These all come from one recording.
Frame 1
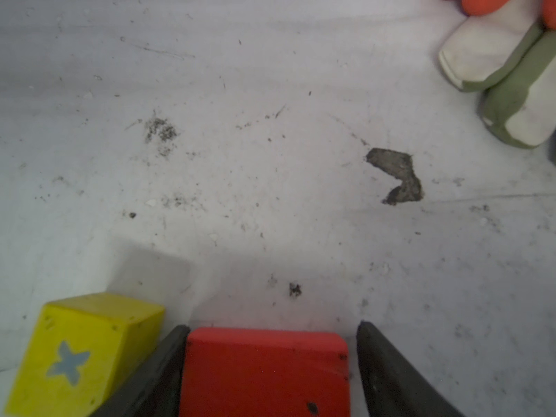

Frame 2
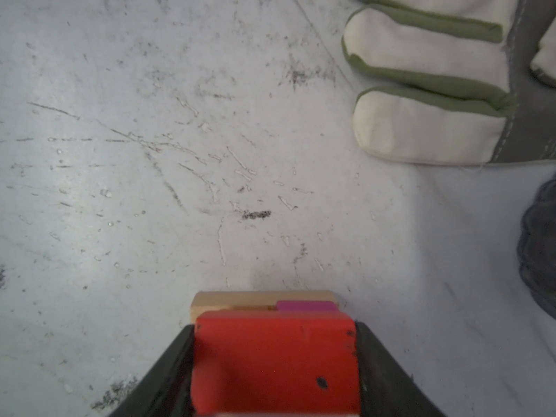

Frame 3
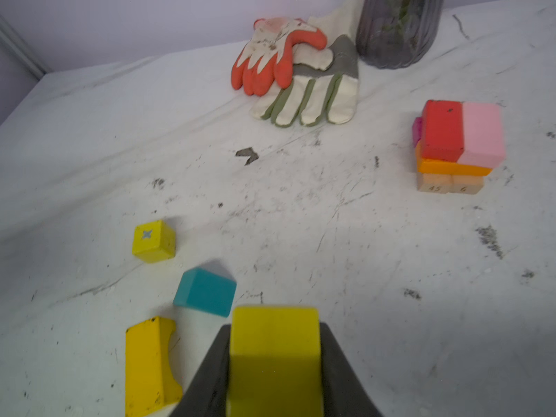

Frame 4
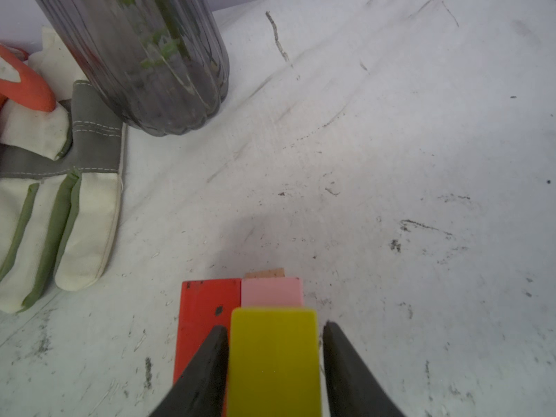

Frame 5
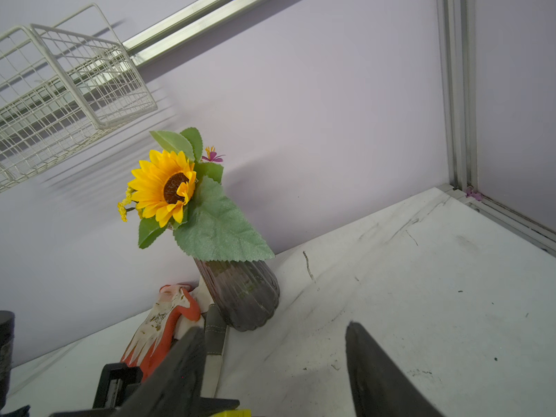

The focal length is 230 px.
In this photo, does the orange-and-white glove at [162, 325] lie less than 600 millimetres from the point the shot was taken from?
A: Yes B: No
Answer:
A
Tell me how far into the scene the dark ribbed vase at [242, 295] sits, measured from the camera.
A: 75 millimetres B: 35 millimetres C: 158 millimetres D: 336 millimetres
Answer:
D
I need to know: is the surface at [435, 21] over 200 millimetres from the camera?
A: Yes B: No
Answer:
A
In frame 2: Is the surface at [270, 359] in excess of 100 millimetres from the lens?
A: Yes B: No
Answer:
B
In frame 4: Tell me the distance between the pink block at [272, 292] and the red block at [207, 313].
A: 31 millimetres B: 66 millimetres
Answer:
A
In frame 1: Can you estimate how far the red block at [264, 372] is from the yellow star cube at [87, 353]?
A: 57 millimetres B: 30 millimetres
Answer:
A
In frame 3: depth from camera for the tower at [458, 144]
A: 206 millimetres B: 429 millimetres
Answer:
A
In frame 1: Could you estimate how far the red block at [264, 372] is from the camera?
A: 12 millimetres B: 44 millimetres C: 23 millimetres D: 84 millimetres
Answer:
D
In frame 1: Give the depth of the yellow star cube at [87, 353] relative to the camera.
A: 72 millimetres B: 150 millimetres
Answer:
A
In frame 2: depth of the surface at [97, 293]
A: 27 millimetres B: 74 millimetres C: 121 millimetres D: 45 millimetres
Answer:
C
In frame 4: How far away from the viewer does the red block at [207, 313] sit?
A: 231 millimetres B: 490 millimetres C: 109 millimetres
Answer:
C
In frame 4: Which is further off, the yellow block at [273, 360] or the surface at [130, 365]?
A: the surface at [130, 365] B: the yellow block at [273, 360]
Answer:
A
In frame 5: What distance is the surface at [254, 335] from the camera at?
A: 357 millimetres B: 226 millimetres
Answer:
A
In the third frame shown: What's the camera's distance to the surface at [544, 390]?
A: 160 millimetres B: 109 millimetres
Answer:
A
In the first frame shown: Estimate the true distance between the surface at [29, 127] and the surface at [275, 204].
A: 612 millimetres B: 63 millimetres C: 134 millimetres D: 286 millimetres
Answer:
C
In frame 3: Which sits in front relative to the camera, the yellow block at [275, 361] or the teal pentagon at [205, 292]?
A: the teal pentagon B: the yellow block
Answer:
B
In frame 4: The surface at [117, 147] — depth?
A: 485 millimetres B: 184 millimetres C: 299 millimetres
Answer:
B
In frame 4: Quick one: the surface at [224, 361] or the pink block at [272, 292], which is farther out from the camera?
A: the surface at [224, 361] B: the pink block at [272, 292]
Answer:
B
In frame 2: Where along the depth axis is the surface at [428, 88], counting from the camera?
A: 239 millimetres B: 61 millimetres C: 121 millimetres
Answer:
C
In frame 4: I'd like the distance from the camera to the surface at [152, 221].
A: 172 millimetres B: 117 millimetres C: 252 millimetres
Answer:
A
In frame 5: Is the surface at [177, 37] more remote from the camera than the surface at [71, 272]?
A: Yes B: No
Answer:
B
